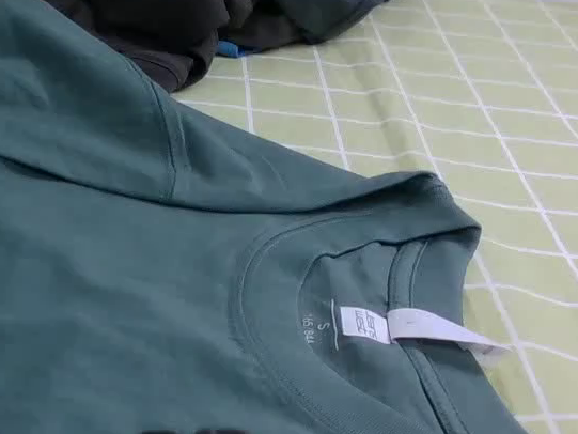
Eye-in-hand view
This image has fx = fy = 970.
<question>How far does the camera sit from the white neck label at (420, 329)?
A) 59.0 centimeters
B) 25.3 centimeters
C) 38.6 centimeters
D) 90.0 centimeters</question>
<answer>C</answer>
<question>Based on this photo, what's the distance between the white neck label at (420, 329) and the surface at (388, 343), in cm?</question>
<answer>1.4 centimeters</answer>
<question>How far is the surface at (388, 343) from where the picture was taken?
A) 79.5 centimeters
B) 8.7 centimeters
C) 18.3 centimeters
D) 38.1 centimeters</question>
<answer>D</answer>
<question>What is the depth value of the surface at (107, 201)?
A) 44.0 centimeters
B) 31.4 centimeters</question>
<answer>A</answer>
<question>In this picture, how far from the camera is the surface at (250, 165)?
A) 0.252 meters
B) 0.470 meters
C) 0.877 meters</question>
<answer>B</answer>
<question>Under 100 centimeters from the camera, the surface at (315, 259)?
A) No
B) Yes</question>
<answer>B</answer>
